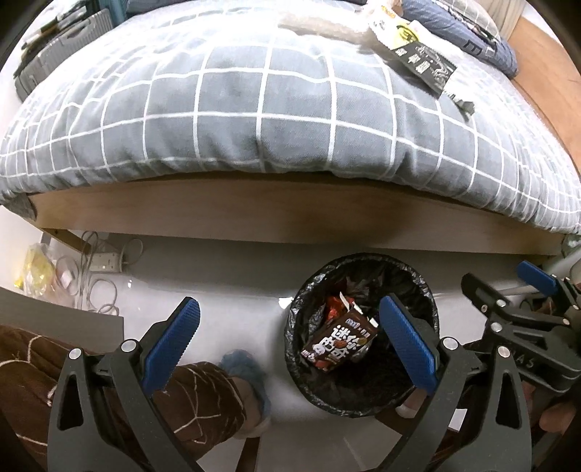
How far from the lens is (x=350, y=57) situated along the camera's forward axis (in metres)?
0.138

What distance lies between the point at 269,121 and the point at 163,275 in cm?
59.2

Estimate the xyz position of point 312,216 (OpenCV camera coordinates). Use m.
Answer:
(0.030, -0.028, 0.277)

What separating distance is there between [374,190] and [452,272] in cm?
67.1

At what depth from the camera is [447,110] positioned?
13.4 centimetres

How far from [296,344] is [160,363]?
0.295 m

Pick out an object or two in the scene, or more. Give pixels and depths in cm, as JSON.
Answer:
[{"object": "red wrapper", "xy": [333, 307], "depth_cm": 46.7}, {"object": "checked duvet", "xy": [255, 109], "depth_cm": 13.3}]

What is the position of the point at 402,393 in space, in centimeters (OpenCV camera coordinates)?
(19.5, 26.5, 27.8)

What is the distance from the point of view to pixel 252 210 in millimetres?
268

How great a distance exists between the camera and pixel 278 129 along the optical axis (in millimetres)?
137

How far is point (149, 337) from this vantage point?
0.068 m

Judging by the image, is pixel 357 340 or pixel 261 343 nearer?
pixel 357 340

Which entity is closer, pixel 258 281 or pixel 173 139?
pixel 173 139

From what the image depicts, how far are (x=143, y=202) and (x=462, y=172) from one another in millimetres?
360

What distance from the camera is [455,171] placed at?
0.150 meters

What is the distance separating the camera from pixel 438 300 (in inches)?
23.49

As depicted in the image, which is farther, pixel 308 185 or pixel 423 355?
pixel 308 185

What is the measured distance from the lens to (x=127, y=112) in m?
0.127
